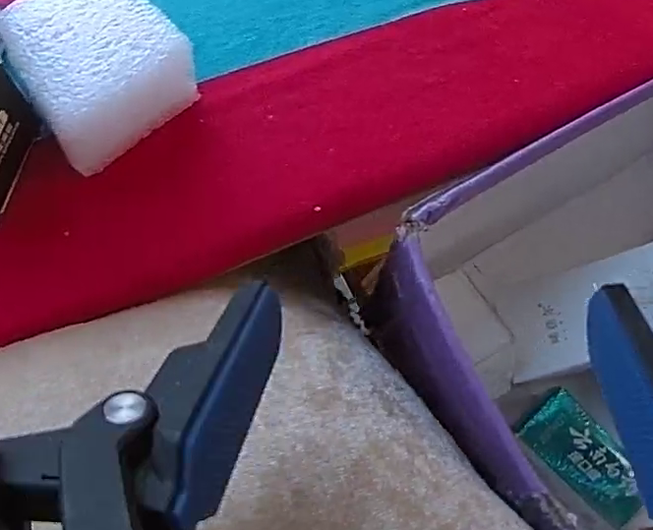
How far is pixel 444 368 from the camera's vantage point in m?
0.173

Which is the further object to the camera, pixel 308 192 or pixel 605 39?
pixel 605 39

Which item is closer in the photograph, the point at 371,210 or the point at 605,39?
the point at 371,210

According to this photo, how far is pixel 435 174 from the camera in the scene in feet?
0.627

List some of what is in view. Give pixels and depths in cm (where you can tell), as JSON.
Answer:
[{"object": "white foam block", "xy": [98, 61], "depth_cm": 16.1}, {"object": "purple-rimmed box", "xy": [624, 120]}]

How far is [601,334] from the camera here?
0.107 meters

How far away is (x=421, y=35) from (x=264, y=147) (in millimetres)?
73

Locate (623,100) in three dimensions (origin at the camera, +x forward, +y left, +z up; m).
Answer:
(0.196, -0.108, 0.058)

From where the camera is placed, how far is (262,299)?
0.117m

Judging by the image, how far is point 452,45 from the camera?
0.673 feet

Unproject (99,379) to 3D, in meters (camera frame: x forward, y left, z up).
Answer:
(0.142, 0.057, -0.030)

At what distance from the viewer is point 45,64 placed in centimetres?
15.9

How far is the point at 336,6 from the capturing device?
208mm

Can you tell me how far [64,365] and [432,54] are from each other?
0.517 ft

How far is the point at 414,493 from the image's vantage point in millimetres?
137

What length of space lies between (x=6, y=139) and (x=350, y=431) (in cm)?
12.7

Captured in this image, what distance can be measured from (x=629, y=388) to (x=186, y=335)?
0.110m
